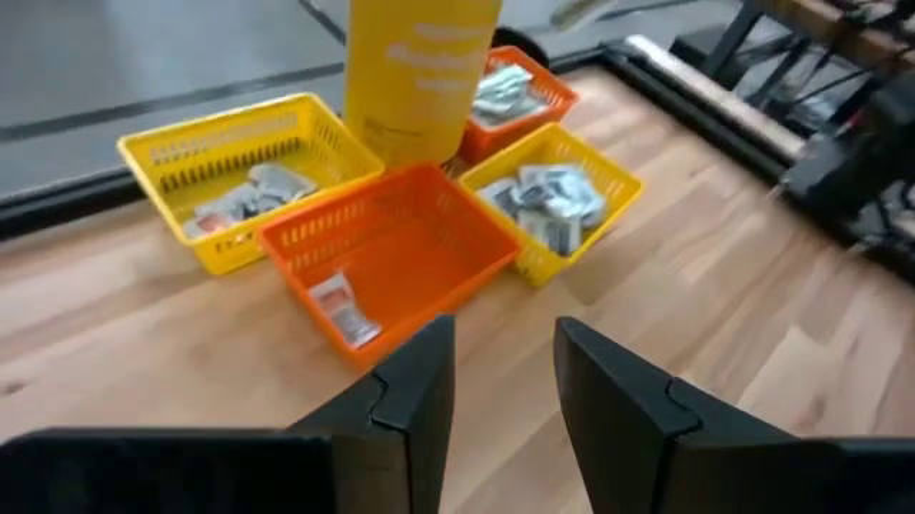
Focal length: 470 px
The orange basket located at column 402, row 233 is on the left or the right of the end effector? My answer: left.
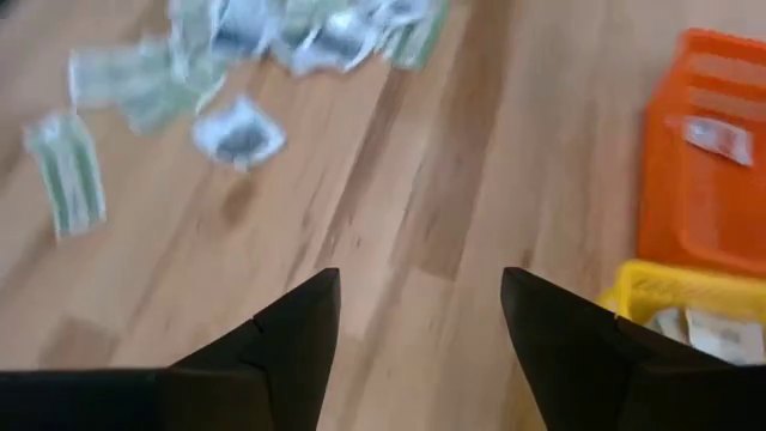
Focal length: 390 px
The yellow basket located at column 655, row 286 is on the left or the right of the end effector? My answer: right.
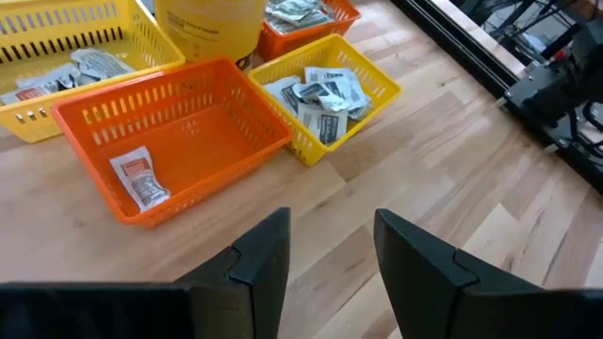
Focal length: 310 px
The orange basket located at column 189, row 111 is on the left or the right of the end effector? My answer: left.
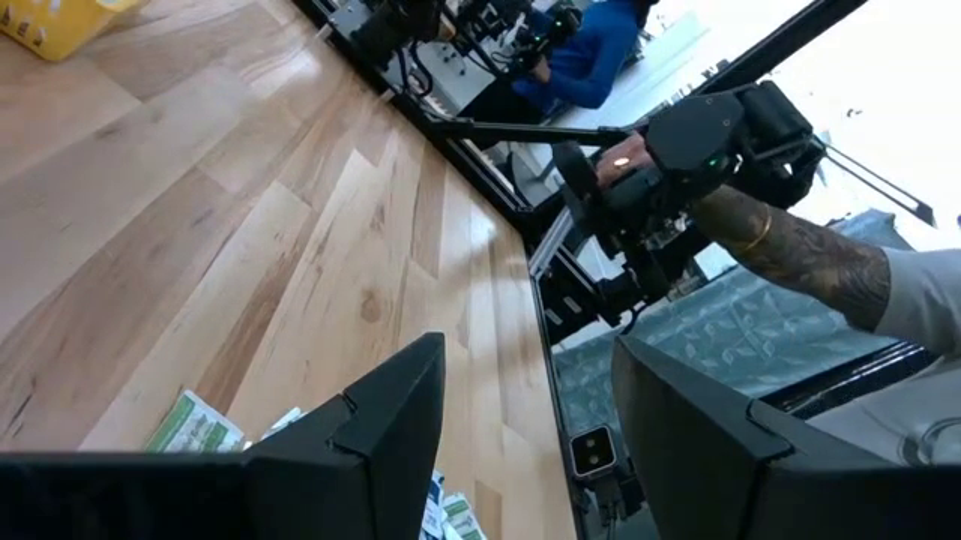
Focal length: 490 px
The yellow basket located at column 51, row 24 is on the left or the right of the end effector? My answer: left.
